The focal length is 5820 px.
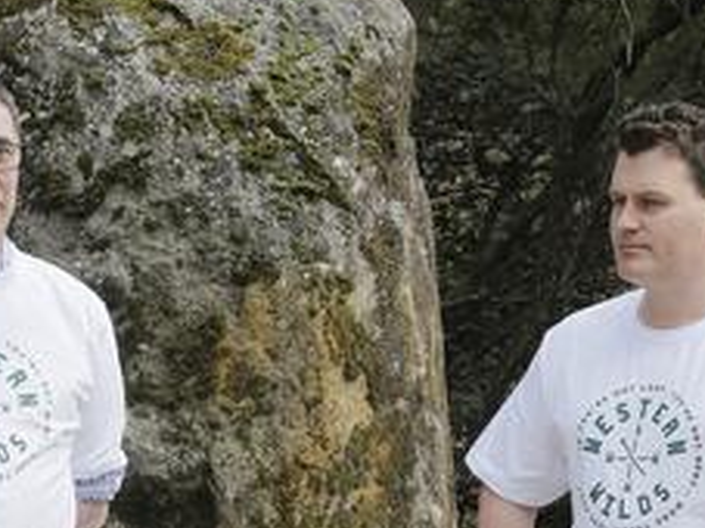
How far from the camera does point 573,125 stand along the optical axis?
587 inches

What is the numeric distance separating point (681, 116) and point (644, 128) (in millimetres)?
74

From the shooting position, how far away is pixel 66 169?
10.5 m

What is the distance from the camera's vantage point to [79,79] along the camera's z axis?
34.8 feet

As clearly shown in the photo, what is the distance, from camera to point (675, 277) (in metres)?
8.85

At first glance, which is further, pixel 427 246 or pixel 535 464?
pixel 427 246

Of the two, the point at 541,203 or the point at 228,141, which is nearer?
the point at 228,141

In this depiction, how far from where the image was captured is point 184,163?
1058 cm

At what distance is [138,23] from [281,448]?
2.85 ft

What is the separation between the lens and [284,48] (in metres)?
10.8

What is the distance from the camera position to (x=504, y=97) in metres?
15.1

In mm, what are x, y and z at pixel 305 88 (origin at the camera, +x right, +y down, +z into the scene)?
(-86, -324, 10758)

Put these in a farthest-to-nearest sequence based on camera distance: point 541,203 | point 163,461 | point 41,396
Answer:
point 541,203 > point 163,461 > point 41,396

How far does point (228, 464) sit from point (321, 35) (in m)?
0.94

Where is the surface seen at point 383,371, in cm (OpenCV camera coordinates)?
(6, 20, 1066)

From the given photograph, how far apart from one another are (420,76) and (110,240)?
4.71 metres

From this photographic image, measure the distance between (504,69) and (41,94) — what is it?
4.58m

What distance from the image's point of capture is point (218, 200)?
10555mm

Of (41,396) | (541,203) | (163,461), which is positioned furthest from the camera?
(541,203)

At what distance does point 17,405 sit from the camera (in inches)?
318

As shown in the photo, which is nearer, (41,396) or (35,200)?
(41,396)

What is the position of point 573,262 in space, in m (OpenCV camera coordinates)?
(0.57, 0.00, 14.93)

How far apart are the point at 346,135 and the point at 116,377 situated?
2248mm
